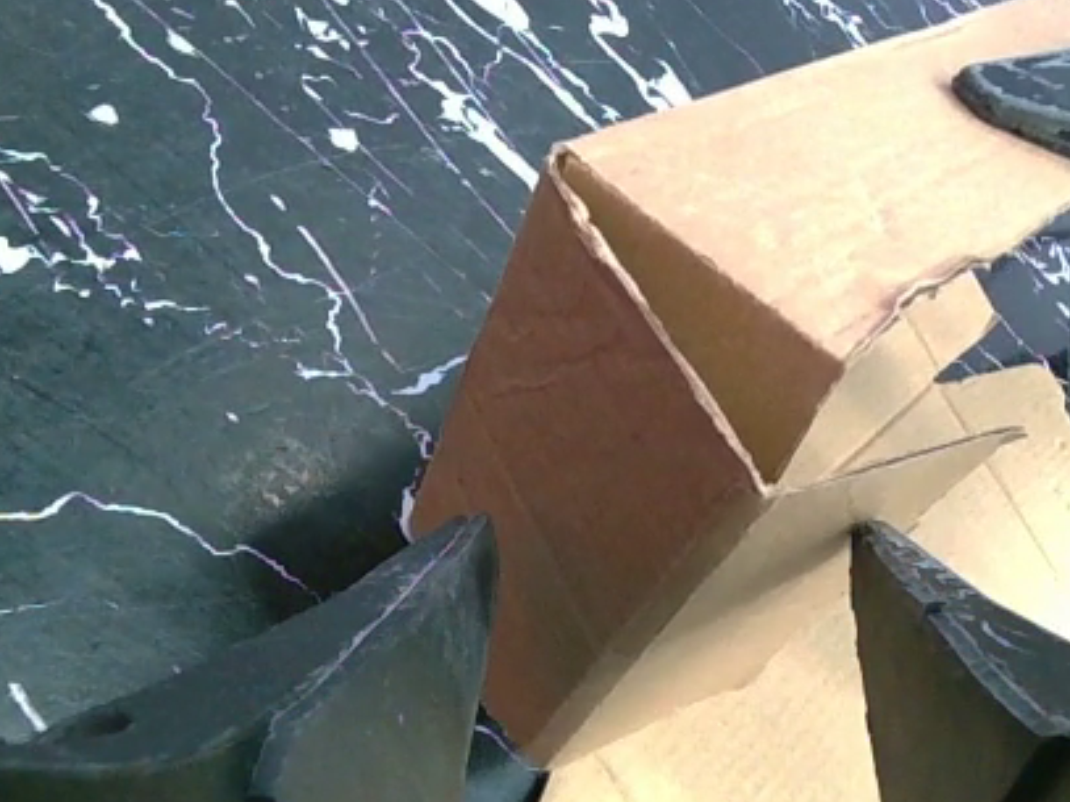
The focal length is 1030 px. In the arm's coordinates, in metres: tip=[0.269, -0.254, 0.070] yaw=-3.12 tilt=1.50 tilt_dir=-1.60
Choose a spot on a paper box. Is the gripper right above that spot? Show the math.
Paper box: at (732, 311)
Going straight down, the gripper lands at: (666, 547)
Offset right in the picture ~ -0.016 m (as if seen from straight overhead; perspective puts the point's pixel right of the landing spot)
Offset up in the picture ~ 0.014 m
Picture right, in the arm's axes = (cos(yaw), sin(yaw)) = (cos(-3.12), sin(-3.12)) = (-1.000, -0.022)
Picture up, in the arm's axes = (-sin(yaw), cos(yaw)) = (0.022, -1.000)
Move = offset right * picture right + offset up * picture up = -0.016 * (-1.000, -0.022) + 0.014 * (0.022, -1.000) = (0.016, -0.014) m
Goal = tip + move = (0.269, -0.254) + (0.016, -0.014) = (0.285, -0.268) m
Length of the move = sqrt(0.016**2 + (-0.014)**2) = 0.021 m
Lined up (within 0.02 m)? 0.021 >= 0.02, so no
